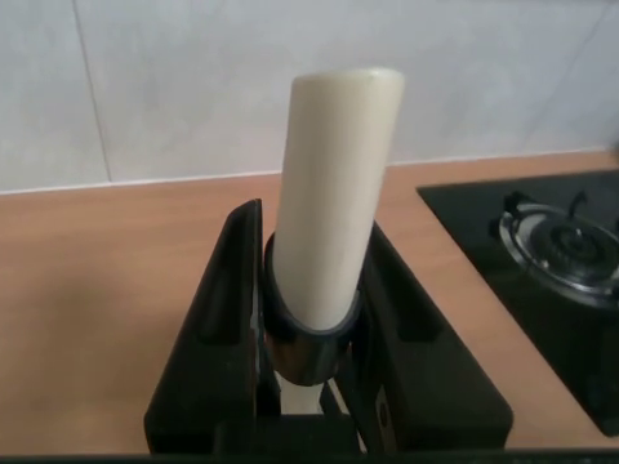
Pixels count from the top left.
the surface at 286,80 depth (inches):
24.1
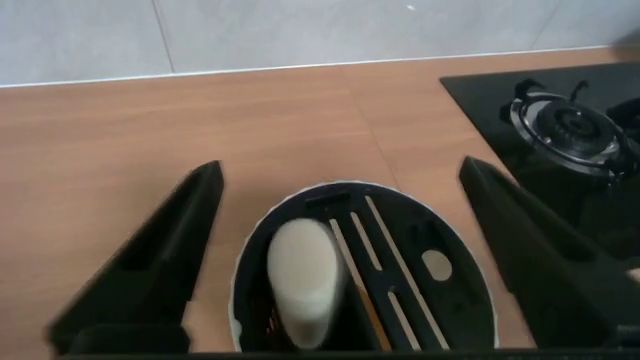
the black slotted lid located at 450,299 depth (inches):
6.7
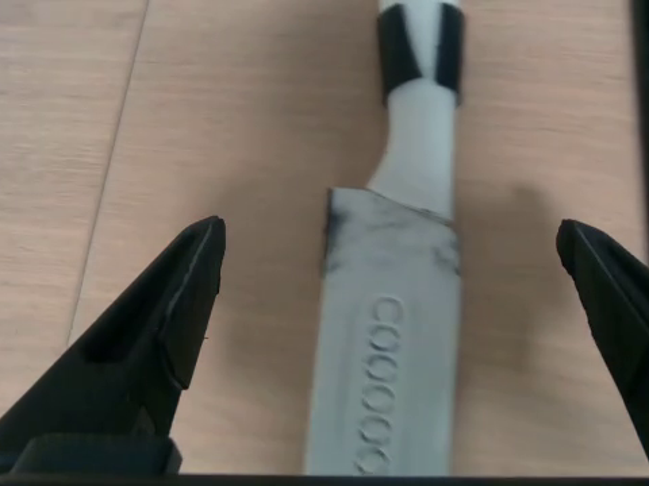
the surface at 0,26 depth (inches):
8.6
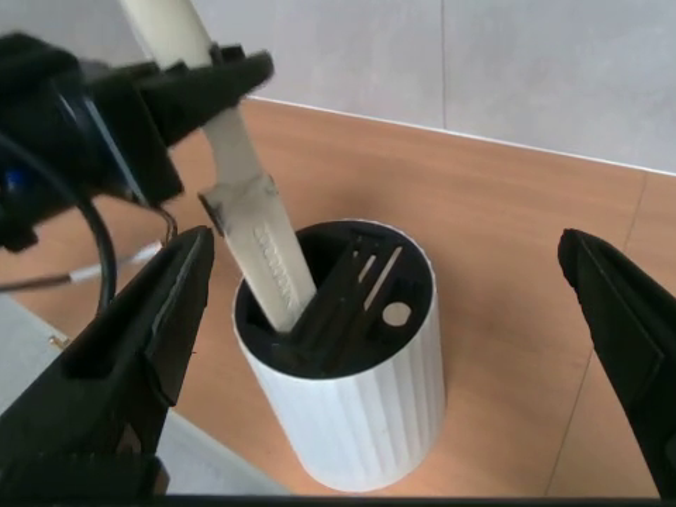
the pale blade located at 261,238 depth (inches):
11.8
